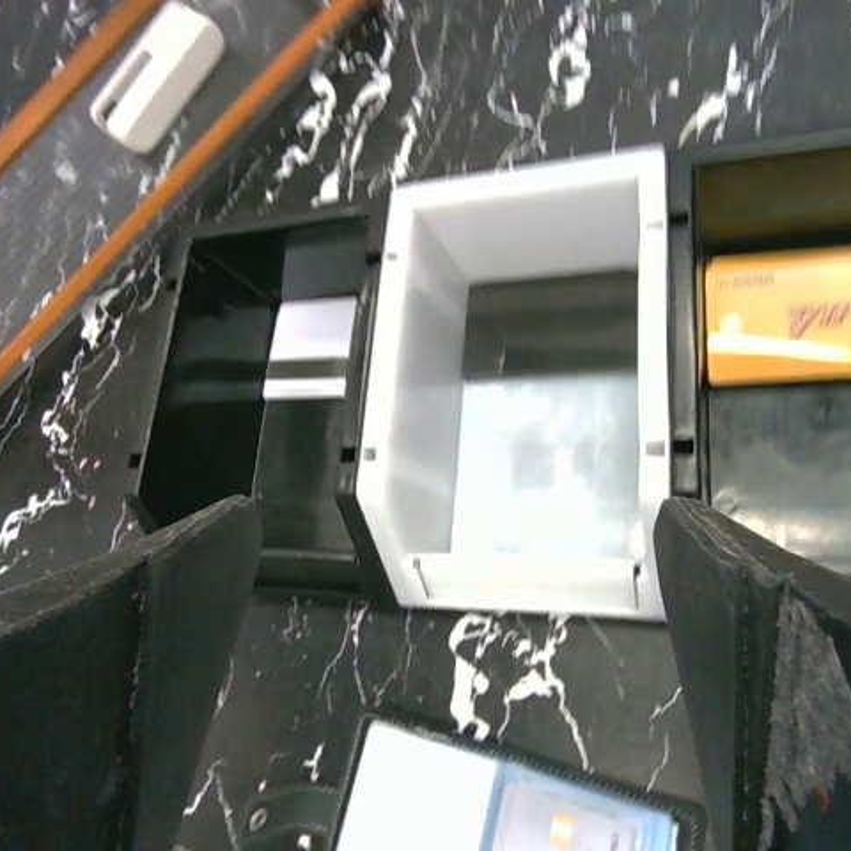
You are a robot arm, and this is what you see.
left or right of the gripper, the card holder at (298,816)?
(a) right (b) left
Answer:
b
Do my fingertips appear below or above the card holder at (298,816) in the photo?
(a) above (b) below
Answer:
a
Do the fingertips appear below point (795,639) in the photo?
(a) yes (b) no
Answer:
b
